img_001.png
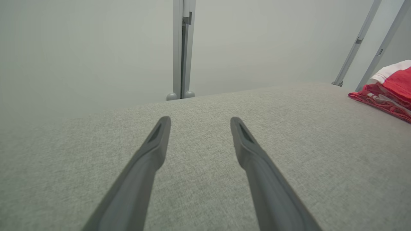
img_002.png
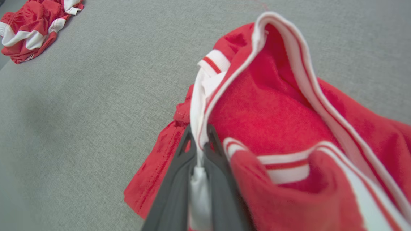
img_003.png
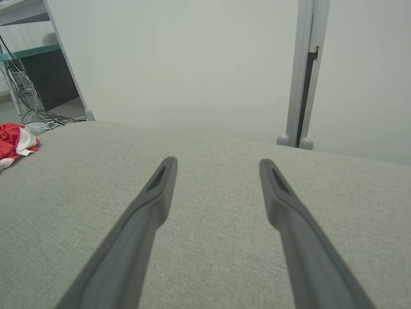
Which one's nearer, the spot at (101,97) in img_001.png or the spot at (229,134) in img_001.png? The spot at (229,134) in img_001.png
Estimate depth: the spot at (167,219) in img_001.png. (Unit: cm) 10.6 cm
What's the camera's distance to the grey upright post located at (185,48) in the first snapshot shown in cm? 52.0 cm
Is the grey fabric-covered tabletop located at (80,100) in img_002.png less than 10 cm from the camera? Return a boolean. False
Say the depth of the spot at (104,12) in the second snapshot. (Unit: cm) 31.9 cm
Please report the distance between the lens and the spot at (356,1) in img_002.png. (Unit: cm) 21.3 cm
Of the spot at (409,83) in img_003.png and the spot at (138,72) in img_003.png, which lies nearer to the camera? The spot at (409,83) in img_003.png
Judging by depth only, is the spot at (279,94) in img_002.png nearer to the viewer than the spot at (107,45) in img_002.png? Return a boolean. True
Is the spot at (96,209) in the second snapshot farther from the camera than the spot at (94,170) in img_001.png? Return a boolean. True
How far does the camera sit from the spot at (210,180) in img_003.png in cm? 30.6 cm
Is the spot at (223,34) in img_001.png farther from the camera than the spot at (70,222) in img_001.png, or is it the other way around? The spot at (223,34) in img_001.png
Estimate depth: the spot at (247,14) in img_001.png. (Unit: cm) 53.5 cm
